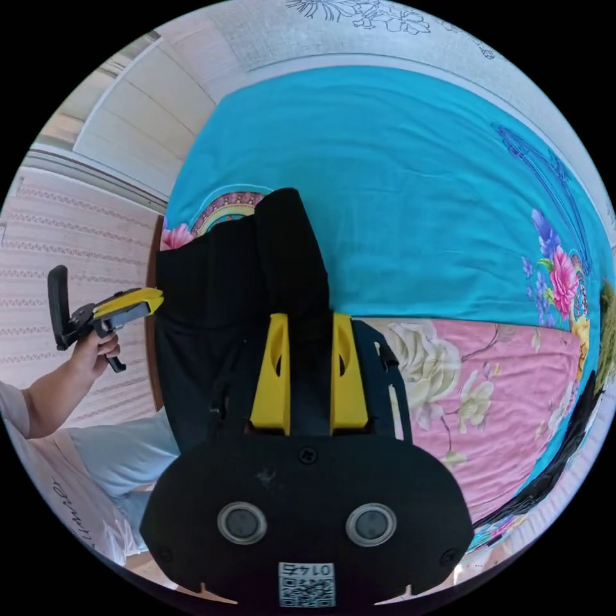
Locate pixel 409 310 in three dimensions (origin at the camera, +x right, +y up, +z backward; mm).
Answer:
(103, 6, -171)

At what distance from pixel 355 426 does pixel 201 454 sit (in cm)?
5.5

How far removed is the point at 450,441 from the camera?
0.496 feet

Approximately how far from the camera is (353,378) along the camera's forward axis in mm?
75

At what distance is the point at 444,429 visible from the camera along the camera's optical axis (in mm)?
154

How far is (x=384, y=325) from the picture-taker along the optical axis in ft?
0.573

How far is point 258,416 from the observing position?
2.43 inches

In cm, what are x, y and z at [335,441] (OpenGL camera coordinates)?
(0.8, -3.9, -4.8)

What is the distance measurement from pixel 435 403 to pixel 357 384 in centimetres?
15.9

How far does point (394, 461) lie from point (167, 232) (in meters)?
0.385

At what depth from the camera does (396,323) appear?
0.173 m

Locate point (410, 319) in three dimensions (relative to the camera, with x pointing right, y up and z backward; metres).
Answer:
(0.105, -0.004, -0.171)

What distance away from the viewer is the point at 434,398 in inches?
6.19

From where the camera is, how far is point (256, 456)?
4.3 centimetres

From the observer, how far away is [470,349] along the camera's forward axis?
152mm
